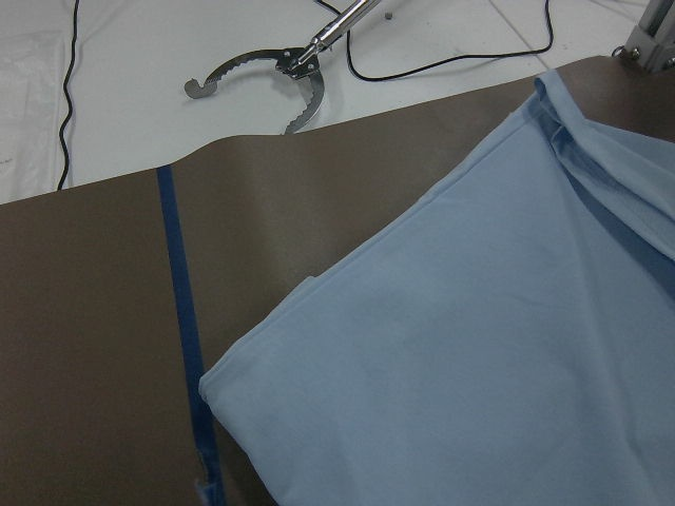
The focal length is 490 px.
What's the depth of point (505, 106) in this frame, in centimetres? 36.8 cm
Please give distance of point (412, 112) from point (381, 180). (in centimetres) 7.1 cm
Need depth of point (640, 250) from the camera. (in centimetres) 29.5 cm
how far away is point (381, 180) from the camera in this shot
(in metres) 0.332 m
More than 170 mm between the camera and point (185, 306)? Yes
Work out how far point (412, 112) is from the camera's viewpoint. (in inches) 14.4 in
